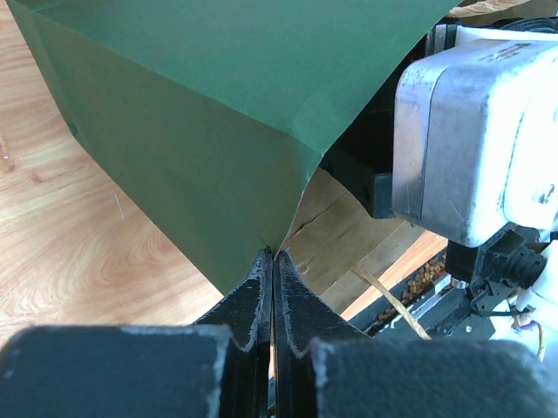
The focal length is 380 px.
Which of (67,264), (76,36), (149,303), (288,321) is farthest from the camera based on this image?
(149,303)

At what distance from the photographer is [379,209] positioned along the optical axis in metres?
0.152

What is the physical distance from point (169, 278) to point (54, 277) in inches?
3.59

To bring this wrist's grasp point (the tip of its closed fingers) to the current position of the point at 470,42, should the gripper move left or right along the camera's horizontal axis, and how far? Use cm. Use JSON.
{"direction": "right", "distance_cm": 6.7}

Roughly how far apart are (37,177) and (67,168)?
0.023 meters

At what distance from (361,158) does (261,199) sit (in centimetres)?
5.0

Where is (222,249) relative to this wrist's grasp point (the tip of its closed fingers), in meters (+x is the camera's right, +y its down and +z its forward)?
(-0.024, 0.000, 0.026)

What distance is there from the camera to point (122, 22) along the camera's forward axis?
180mm

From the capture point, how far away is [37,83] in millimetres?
311

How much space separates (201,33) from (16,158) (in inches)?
9.11

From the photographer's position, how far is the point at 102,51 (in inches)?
6.96

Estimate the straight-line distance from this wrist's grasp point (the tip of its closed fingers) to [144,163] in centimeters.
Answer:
9.9

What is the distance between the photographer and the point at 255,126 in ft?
0.392

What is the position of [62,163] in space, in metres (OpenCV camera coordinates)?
(-0.181, -0.038, 0.311)

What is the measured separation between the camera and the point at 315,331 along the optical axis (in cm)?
7.4

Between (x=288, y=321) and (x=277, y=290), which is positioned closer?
(x=288, y=321)

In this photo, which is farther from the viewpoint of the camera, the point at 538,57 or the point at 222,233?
the point at 222,233

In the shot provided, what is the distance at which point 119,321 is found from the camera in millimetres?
316

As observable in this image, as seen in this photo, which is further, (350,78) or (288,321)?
(350,78)

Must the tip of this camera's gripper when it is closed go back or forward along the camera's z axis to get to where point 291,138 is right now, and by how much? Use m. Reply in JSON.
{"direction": "back", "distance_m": 0.038}

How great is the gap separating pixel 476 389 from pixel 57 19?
25.8 cm

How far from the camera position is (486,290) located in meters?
0.528

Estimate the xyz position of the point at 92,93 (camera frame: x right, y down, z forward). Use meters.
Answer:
(-0.107, -0.066, 0.215)

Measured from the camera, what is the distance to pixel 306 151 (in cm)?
10.8

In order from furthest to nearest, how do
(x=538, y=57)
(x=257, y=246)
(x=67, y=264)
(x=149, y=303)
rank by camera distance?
(x=149, y=303) > (x=67, y=264) > (x=257, y=246) > (x=538, y=57)

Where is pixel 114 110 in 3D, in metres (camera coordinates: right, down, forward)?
(-0.088, -0.053, 0.201)

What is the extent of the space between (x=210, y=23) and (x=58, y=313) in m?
0.260
